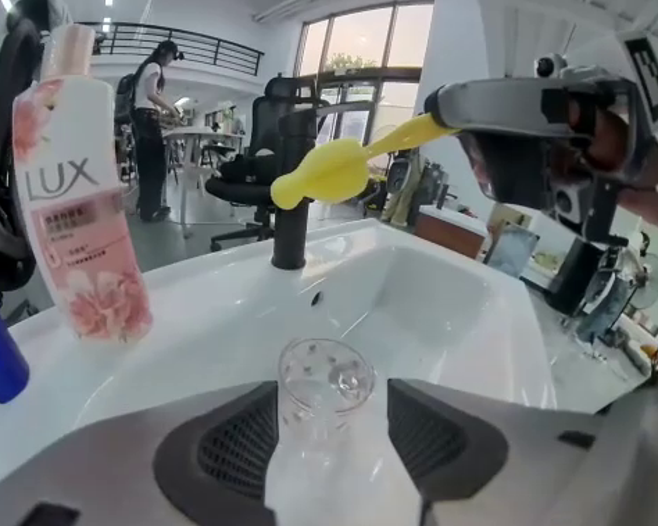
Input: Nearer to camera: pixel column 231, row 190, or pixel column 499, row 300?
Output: Pixel column 499, row 300
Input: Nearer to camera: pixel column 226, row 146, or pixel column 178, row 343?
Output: Pixel column 178, row 343
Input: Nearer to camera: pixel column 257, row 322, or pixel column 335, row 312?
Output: Pixel column 257, row 322
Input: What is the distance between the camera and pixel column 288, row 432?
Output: 0.183 m
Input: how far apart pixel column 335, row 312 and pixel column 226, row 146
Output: 1.239 m
